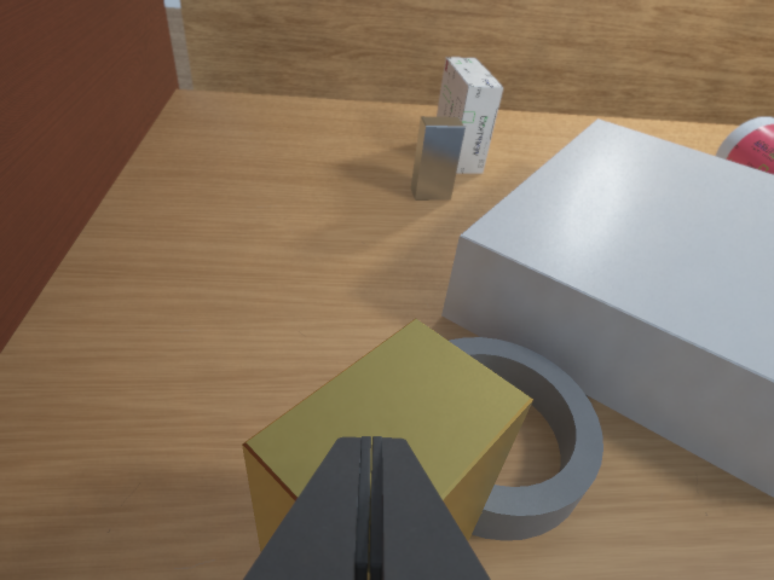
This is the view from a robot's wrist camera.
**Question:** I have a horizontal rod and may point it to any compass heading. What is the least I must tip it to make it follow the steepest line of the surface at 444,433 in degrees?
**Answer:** 0°

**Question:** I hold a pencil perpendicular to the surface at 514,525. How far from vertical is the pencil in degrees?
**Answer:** 90°

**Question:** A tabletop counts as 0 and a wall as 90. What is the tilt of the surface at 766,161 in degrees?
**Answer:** 66°

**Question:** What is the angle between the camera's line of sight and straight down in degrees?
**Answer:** 49°

